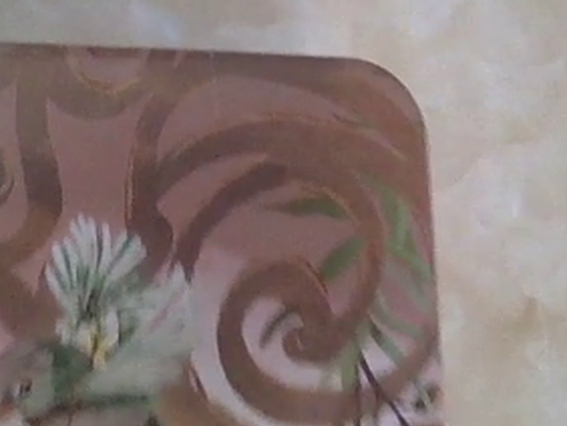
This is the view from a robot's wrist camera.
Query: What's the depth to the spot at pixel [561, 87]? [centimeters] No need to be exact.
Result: around 25 centimeters
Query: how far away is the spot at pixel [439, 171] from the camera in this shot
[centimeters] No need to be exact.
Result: around 24 centimeters
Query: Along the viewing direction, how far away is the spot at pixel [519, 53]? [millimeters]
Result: around 250 millimeters
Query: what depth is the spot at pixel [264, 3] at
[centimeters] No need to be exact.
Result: around 22 centimeters
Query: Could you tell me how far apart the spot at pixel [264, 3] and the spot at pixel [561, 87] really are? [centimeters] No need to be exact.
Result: around 10 centimeters
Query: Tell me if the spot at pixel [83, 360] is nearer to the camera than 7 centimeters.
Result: no
